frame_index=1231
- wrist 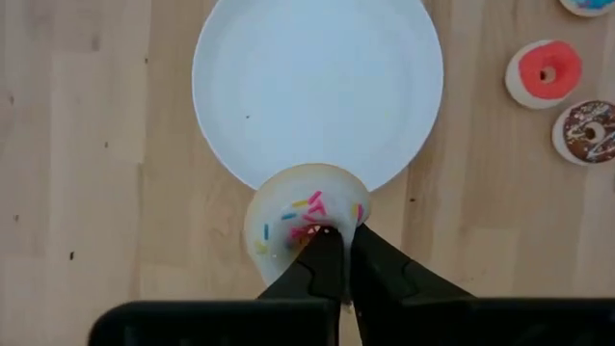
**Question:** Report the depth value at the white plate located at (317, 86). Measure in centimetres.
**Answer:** 26.1

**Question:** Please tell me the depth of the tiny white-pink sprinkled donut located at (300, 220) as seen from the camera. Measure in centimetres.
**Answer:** 10.4

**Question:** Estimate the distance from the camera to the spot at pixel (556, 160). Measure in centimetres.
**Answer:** 26.0

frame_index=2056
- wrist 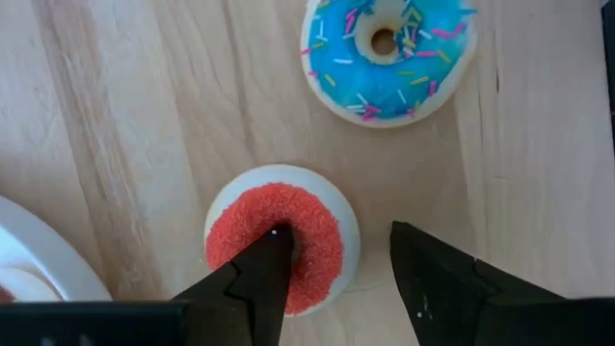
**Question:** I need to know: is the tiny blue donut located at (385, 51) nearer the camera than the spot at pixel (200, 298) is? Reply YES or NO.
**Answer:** NO

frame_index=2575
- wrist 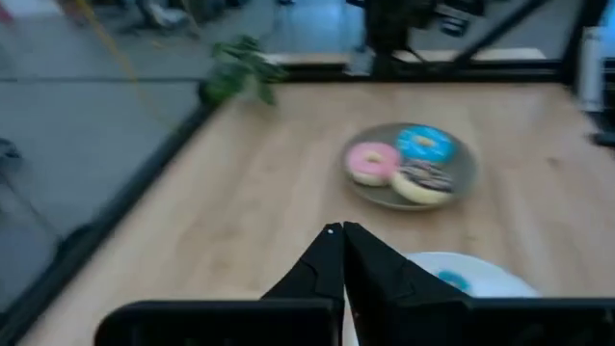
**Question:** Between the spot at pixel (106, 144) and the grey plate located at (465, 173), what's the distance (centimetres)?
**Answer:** 243.4

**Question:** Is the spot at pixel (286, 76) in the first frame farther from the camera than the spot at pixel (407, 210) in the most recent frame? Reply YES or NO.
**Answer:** NO

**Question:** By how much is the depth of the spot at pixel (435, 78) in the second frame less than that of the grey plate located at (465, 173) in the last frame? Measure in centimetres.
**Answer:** 35.7

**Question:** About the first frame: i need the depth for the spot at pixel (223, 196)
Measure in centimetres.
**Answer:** 28.7

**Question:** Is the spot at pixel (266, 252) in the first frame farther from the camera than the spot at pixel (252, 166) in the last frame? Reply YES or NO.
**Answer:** NO

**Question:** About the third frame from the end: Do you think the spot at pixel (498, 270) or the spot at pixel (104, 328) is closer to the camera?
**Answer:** spot at pixel (104, 328)

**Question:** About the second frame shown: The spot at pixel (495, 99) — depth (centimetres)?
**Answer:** 9.9

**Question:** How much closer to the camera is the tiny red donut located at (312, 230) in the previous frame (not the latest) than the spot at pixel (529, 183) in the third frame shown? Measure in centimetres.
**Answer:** 34.0

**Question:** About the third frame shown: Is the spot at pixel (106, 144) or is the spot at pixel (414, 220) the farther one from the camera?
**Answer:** spot at pixel (106, 144)

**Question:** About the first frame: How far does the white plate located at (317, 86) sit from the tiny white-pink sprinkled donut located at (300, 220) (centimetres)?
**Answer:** 18.0

